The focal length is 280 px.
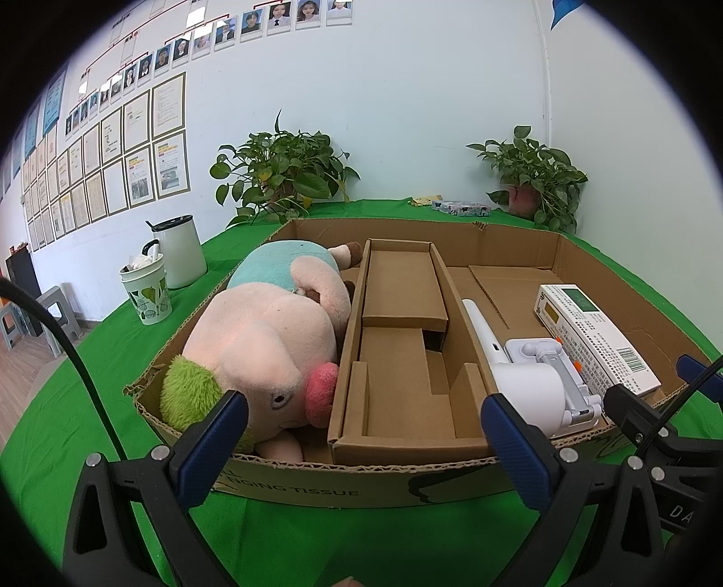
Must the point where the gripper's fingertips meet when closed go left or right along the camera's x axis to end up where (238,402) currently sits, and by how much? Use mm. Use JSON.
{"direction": "left", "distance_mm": 50}

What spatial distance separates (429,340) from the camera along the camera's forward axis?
238 millimetres

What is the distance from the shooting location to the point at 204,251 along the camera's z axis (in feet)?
1.81

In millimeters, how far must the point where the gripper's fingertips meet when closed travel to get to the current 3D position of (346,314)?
64

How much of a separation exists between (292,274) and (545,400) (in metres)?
0.18

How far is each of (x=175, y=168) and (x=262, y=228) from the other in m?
0.85

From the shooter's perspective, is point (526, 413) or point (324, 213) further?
point (324, 213)

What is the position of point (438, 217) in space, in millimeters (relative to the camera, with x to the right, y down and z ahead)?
(220, -288, 788)

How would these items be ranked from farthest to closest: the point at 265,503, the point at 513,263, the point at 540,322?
the point at 513,263
the point at 540,322
the point at 265,503

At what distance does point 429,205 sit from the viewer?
0.97 m

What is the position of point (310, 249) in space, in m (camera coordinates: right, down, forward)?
(-0.042, -0.048, 0.207)

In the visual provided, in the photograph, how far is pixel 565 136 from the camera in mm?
726

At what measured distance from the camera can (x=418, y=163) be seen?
3.284ft

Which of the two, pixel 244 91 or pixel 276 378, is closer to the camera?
pixel 276 378

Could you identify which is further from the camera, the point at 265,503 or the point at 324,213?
the point at 324,213

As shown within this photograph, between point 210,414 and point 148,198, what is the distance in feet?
5.26

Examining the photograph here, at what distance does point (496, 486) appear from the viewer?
0.12m

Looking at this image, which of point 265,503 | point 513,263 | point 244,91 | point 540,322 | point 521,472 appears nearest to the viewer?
point 521,472

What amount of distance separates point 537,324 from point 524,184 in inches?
32.72

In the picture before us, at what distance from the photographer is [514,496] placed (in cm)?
12.9

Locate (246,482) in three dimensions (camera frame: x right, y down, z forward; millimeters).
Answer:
(-60, 86, 111)

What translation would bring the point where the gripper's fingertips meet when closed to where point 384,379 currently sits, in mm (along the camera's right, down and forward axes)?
(13, 9, 47)

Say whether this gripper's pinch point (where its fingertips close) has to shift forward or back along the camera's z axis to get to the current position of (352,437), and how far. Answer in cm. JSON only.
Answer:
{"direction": "back", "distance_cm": 2.2}

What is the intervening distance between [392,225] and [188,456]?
0.38 meters

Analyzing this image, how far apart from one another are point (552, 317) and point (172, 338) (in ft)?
1.14

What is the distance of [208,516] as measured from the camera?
114 millimetres

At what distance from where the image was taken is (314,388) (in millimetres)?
137
